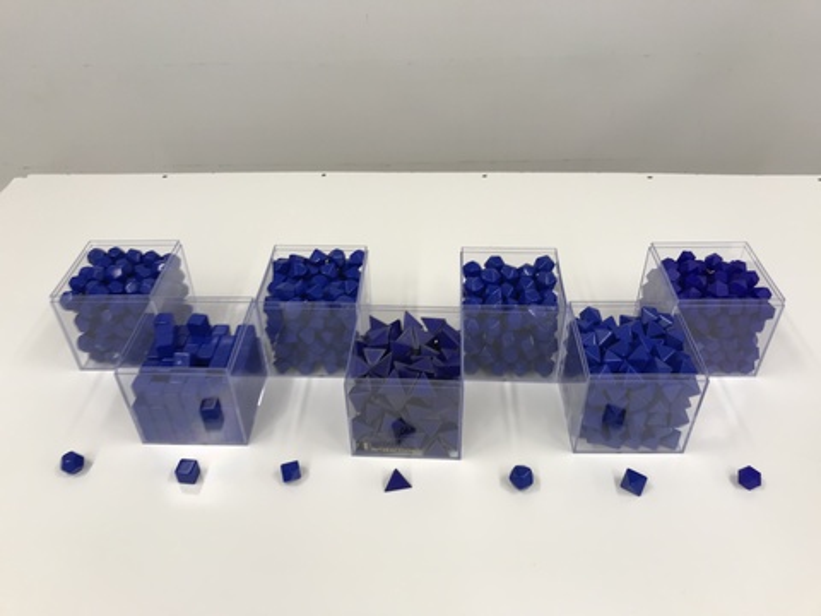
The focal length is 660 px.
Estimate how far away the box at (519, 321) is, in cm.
71.6
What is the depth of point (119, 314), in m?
0.690
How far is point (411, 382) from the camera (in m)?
0.605
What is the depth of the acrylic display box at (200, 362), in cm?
67.2
